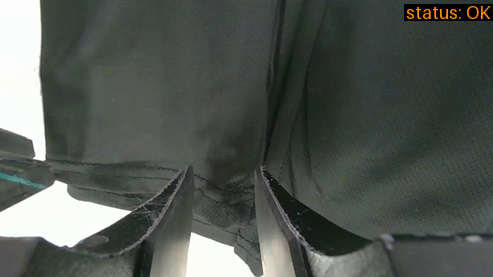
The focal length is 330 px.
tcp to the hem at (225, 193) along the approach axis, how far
0.5 cm.
